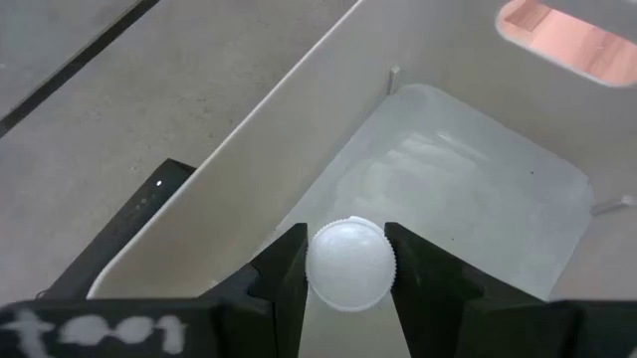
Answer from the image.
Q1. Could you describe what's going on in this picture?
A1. A dark two-fingered gripper is holding a round item with a ridged edge over an open, pale bin. The bin looks empty inside and has a cut-out opening in one wall. Around it is a grey, slightly speckled surface, with a long black object lying beside the bin.

Q2. How far does the point @ (351, 264) lie from the point of view of this shot?
A2. approx. 0.087 meters

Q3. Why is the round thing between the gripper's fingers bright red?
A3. It's actually white.

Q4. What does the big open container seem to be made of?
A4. Plastic, by the look of it.

Q5. How far away does the surface at (381, 332) sit from the point where this was shot?
A5. approx. 0.146 meters

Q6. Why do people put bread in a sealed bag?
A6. To keep it from drying out.

